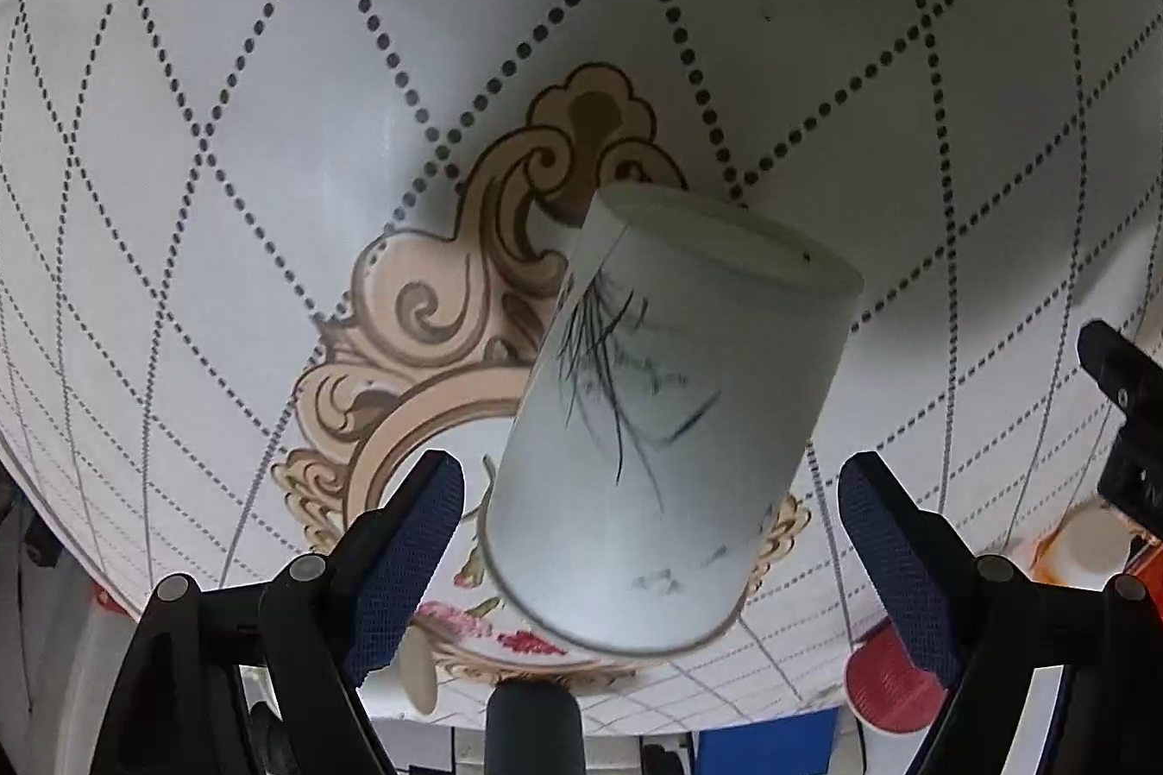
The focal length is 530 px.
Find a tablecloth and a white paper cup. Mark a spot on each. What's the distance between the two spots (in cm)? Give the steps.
Tablecloth: pixel (307, 90), depth ≈ 9.8 cm
White paper cup: pixel (667, 426), depth ≈ 8.5 cm
Difference across the image ≈ 10.9 cm
Depth difference = 9.8 - 8.5 = 1.3 cm
Straight-line distance = √(difference across the image² + depth difference²) = √(10.9² + 1.3²) = 11.0 cm
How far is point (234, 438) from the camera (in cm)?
15.6
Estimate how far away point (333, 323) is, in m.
0.134
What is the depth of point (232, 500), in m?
0.177
